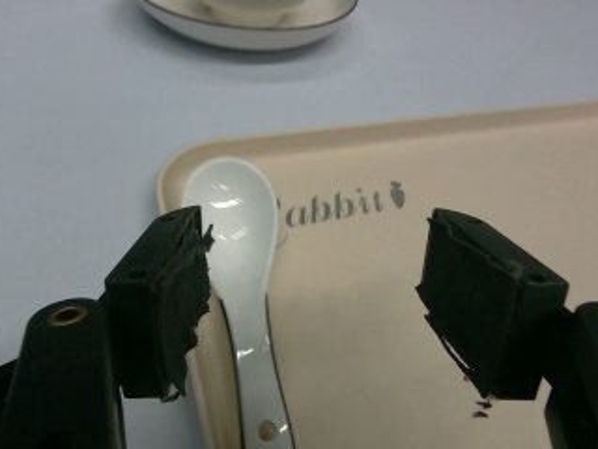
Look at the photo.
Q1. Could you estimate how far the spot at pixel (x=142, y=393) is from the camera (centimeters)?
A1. 7.2

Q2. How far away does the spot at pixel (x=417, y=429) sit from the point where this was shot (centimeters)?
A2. 14.8

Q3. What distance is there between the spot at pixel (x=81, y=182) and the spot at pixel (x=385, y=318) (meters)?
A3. 0.161

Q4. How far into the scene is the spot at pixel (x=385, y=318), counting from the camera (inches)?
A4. 6.9

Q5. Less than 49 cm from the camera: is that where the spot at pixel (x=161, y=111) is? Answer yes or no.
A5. Yes.

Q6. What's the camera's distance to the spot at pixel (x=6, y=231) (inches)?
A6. 6.8

